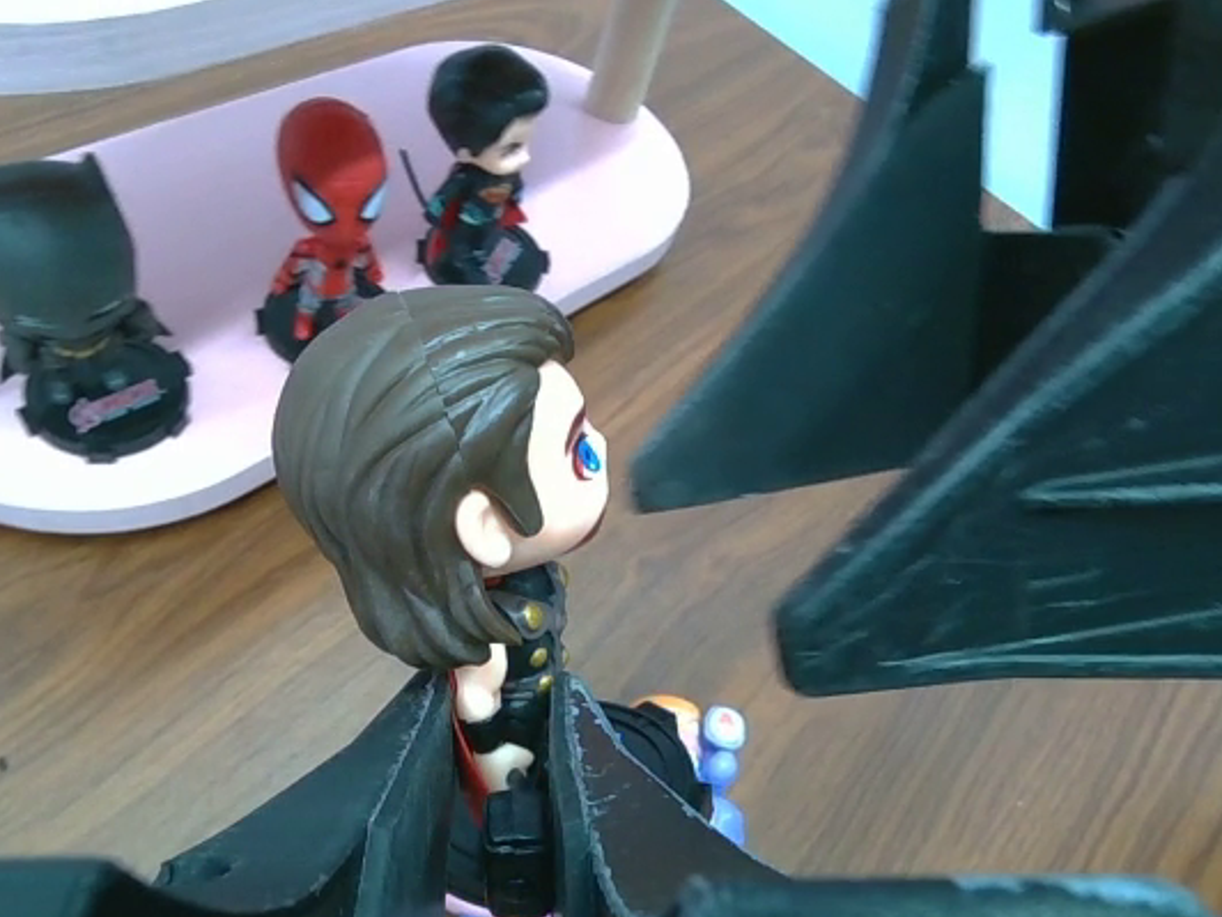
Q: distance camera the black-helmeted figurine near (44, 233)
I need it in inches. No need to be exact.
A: Roughly 9 inches.
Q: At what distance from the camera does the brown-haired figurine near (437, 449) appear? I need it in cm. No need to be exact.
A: Roughly 11 centimeters.
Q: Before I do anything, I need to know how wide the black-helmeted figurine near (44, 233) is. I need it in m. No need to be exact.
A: Roughly 0.04 meters.
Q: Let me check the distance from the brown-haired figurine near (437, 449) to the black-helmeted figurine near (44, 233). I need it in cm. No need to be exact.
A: Roughly 19 centimeters.
